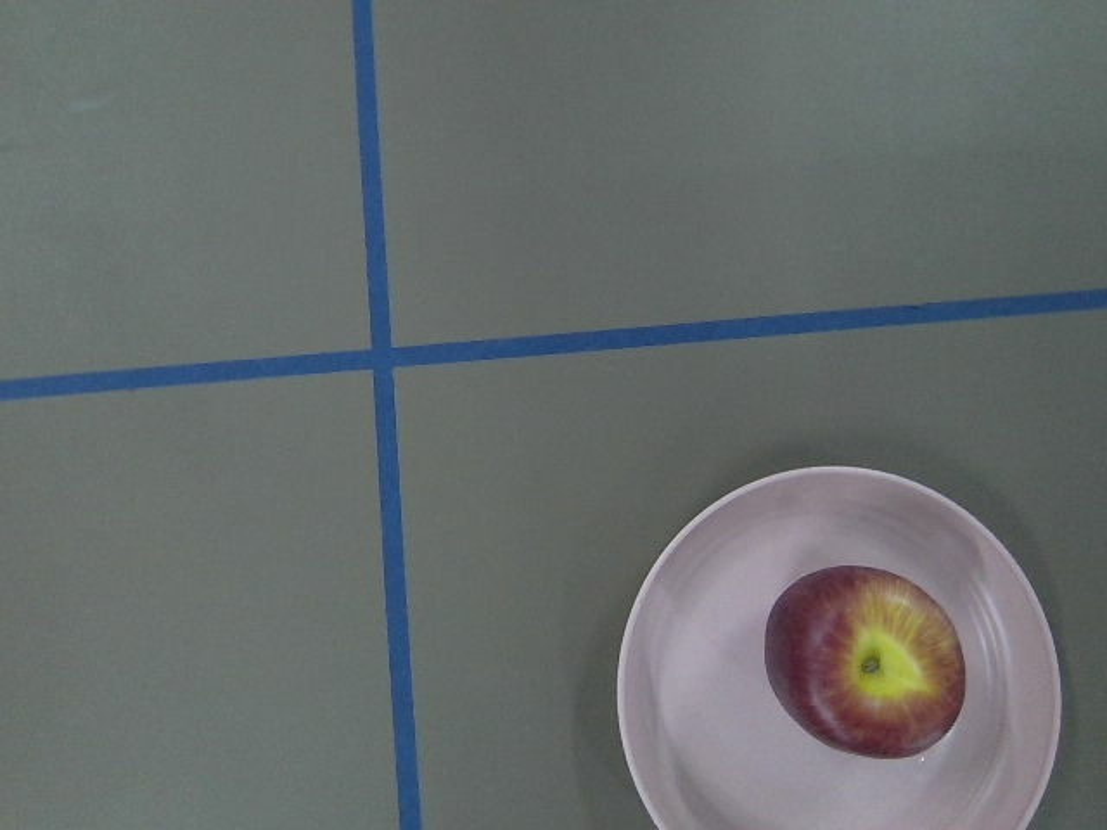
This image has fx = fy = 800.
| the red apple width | 76 millimetres |
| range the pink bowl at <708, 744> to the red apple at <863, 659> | 97 millimetres |
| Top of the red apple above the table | 77 millimetres |
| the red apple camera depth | 316 millimetres |
